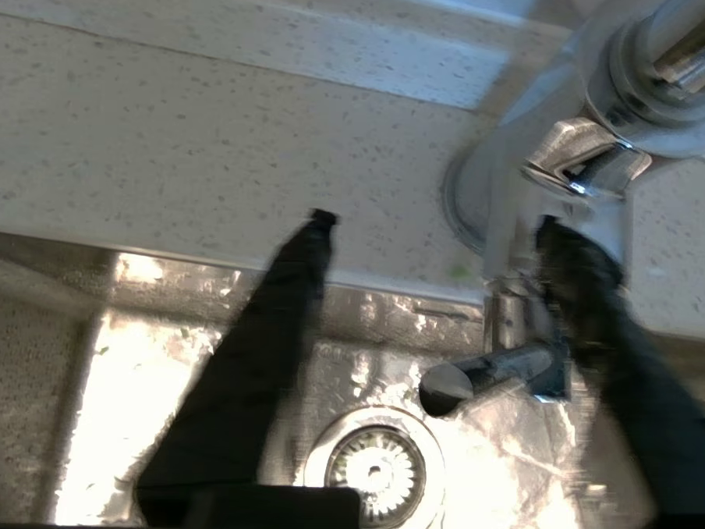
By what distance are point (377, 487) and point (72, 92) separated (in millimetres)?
323

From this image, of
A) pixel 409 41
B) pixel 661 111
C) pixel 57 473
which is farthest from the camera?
pixel 57 473

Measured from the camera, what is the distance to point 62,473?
36.2 cm

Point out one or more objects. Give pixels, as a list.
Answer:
- faucet lever (480,374)

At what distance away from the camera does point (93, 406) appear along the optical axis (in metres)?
0.372

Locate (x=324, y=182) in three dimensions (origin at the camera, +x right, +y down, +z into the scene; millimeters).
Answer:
(-11, -34, 213)

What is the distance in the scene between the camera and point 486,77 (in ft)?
0.647

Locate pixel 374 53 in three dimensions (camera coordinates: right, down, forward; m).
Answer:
(0.009, -0.080, 0.196)

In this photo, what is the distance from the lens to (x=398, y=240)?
0.211 metres

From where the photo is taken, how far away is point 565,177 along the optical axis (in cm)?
13.5

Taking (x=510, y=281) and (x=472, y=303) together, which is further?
(x=472, y=303)

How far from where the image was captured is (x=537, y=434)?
15.63 inches

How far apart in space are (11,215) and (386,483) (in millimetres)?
304

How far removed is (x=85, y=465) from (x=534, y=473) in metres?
0.336

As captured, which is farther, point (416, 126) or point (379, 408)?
point (379, 408)

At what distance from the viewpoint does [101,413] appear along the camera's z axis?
37.3 cm

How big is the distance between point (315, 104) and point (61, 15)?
4.11 inches

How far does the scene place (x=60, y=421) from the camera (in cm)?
35.9
